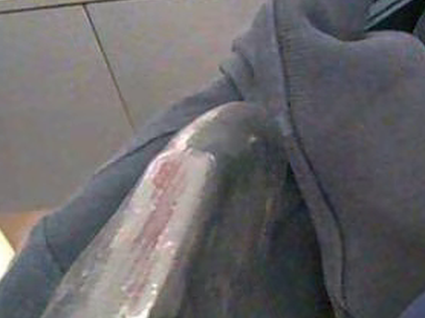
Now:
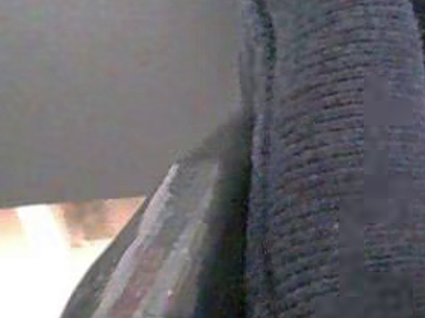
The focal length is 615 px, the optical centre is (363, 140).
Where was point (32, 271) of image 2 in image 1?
hidden
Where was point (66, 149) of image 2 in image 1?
hidden
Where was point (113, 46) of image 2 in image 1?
hidden
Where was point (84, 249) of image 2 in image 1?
hidden
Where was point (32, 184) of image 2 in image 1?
hidden
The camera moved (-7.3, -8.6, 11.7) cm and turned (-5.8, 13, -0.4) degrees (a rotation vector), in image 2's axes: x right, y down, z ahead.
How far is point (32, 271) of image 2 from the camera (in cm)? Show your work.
In image 1: hidden, so can't triangulate
Depth by eye ≈ 91.0 cm
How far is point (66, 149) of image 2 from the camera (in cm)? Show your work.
In image 1: hidden, so can't triangulate
Depth by eye ≈ 66.7 cm
